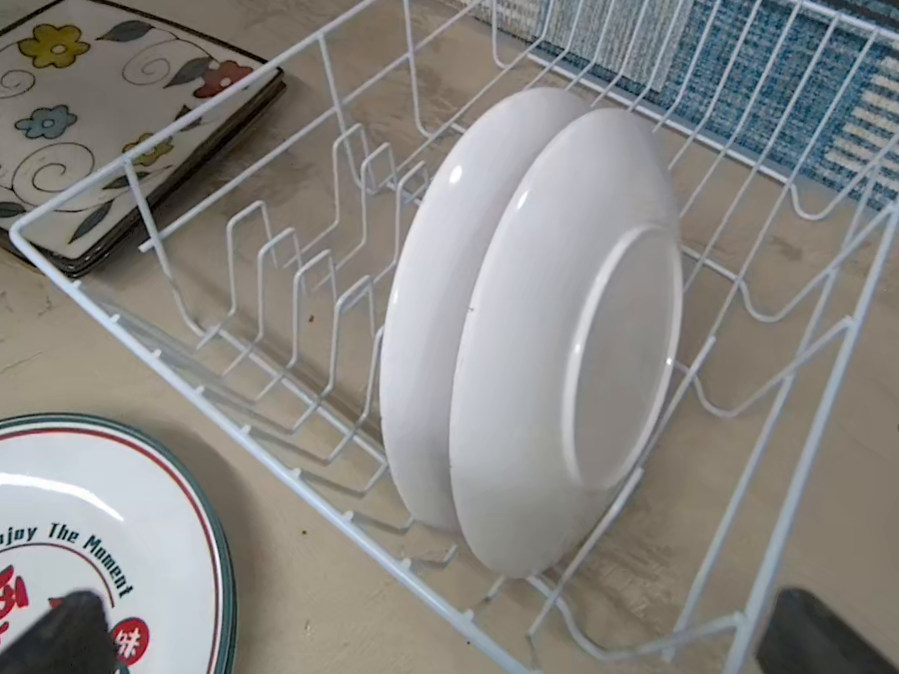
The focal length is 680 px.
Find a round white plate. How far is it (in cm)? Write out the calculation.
Location: (480, 174)
Endpoints: (397, 490), (521, 91)
Apparent size = √((521 - 397)² + (490 - 91)²) = 418 px
True size ≈ 15.6 cm
Distance from the camera = focal length · true size / apparent size = 680 · 15.6 / 418 = 25.4 cm
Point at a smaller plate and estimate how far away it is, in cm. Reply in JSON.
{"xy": [573, 324], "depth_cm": 25.5}
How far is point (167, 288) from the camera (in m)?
0.432
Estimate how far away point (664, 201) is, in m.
0.312
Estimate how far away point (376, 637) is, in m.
0.317
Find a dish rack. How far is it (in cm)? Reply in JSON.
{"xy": [793, 103], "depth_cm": 51.4}
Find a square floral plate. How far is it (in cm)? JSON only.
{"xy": [25, 112], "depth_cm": 47.6}
